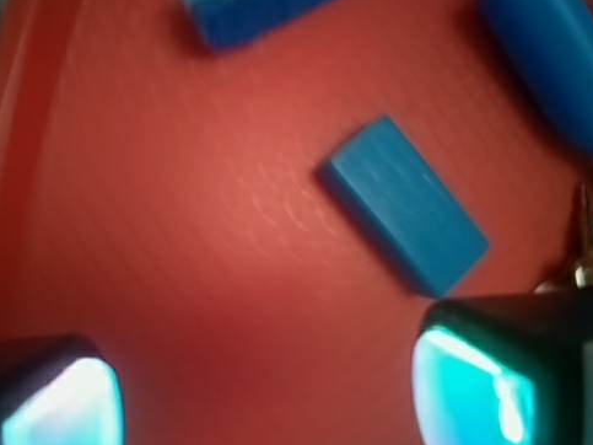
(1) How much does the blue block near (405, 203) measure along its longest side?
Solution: 6.2 cm.
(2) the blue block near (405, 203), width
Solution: 3.2 cm.
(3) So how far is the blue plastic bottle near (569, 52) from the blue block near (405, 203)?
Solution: 9.0 cm.
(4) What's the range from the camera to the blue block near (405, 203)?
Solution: 13.9 cm.
